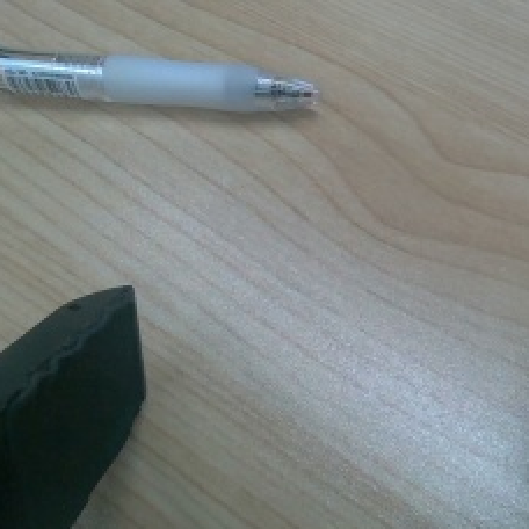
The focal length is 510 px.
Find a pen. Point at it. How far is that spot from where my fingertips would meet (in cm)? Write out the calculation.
Where the fingertips would meet: pixel (368, 316), depth ≈ 11.2 cm
Pen: pixel (114, 77), depth ≈ 12.5 cm
Forward = object depth - fingertip depth = 12.5 - 11.2 = 1.3 cm
Right of the fingertips ≈ -6.2 cm
Down from the fingertips ≈ -5.9 cm
Distance = sqrt(forward^2 + right^2 + down^2) = sqrt(1.3^2 + (-6.2)^2 + (-5.9)^2) = 8.7 cm
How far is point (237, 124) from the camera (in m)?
0.13
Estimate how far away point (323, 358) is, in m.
0.10
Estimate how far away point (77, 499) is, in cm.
7.0
